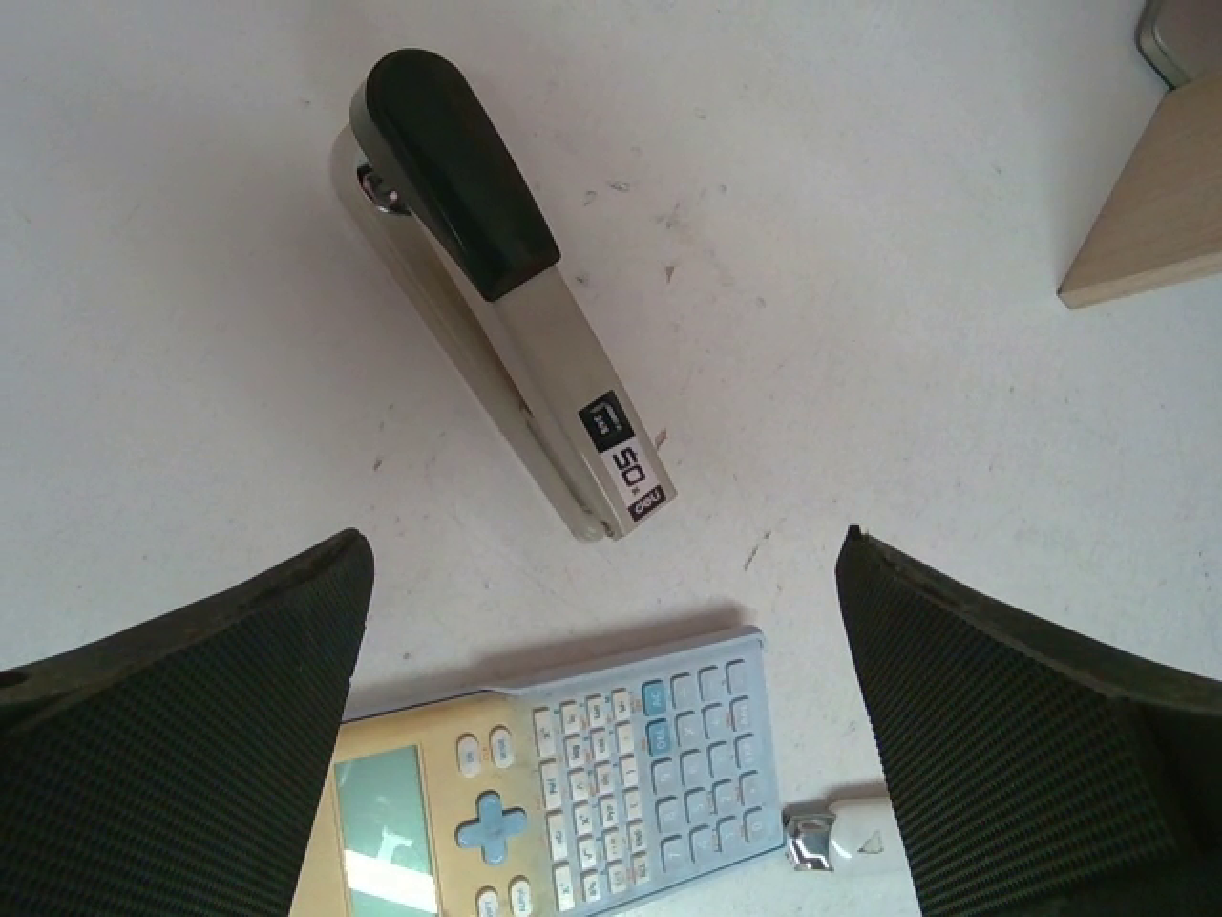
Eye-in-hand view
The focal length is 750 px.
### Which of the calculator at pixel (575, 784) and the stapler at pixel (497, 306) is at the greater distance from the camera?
calculator

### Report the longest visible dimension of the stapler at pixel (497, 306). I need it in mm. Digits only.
140

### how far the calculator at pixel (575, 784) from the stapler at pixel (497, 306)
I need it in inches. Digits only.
5.8

